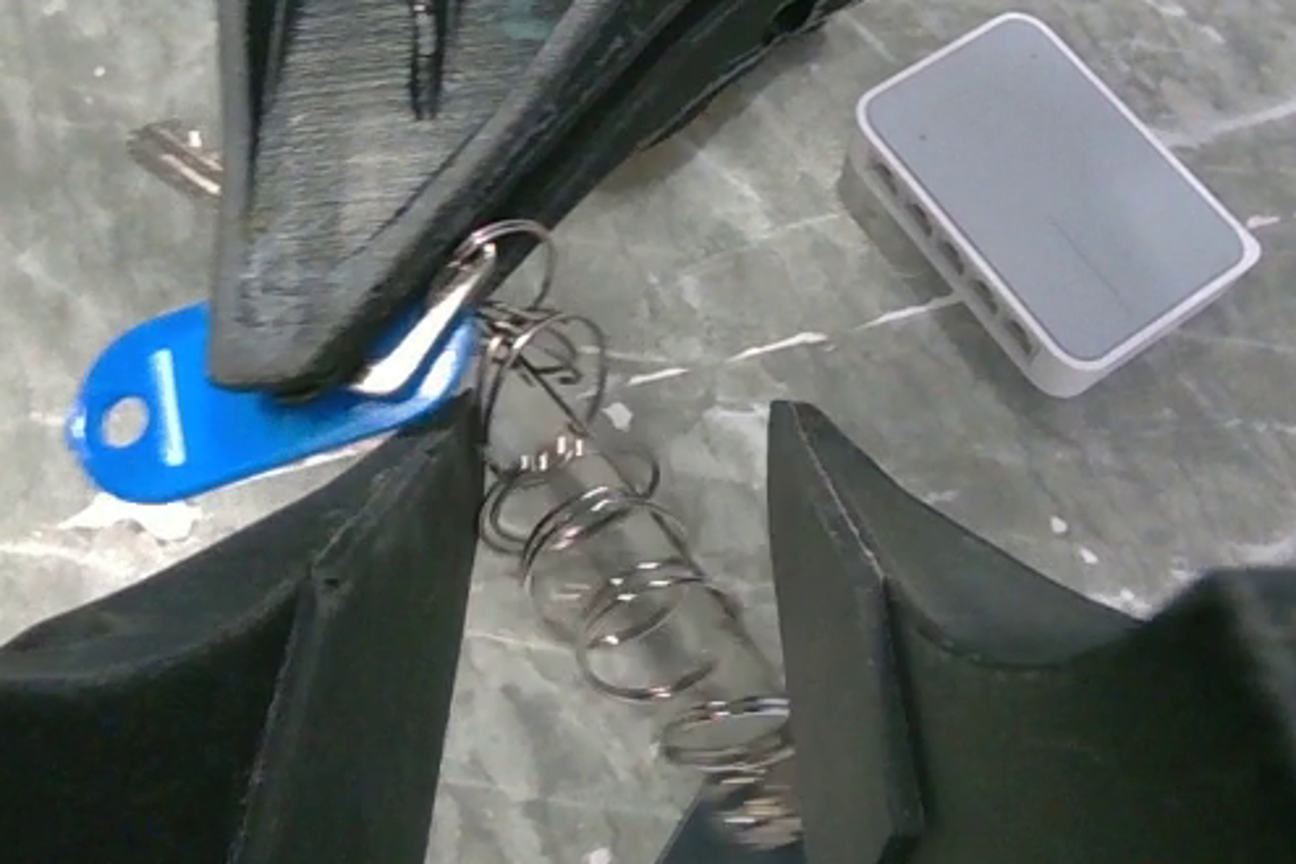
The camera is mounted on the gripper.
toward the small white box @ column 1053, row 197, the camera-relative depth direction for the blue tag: farther
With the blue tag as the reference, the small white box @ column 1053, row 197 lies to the right in the picture.
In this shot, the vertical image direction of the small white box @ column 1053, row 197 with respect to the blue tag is up.
